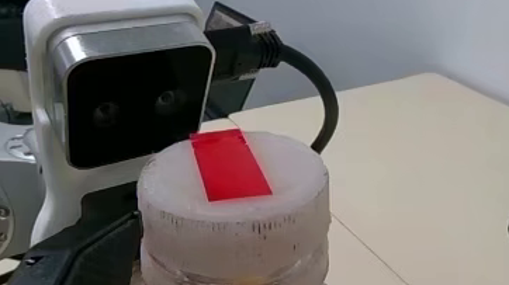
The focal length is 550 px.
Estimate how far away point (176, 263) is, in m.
0.106
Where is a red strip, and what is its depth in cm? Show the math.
Position in the image: (227, 162)
Opposite edges: (201, 173), (255, 157)
Size in pixels = √((255 − 201)² + (173 − 157)²) = 56 px
Actual size ≈ 1.2 cm
Distance = focal length × actual size ÷ size in pixels = 550 × 1.2 ÷ 56 = 11.8 cm
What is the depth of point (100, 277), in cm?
8.1
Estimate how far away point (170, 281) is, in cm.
10.9
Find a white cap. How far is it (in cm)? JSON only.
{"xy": [252, 253], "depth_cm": 10.3}
